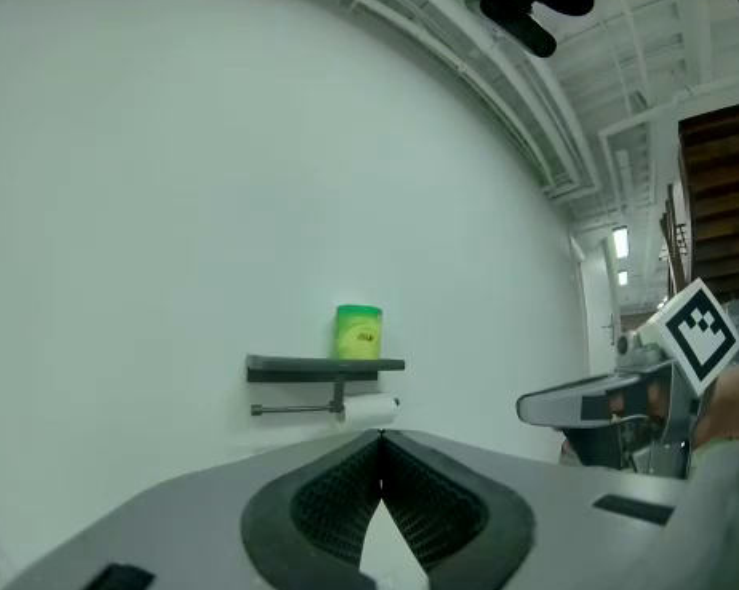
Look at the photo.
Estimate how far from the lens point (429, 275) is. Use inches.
Around 27.7 in
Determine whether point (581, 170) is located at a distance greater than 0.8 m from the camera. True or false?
True
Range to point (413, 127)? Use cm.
Around 81.9 cm
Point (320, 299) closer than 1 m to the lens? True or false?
True
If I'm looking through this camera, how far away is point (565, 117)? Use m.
Around 1.132 m
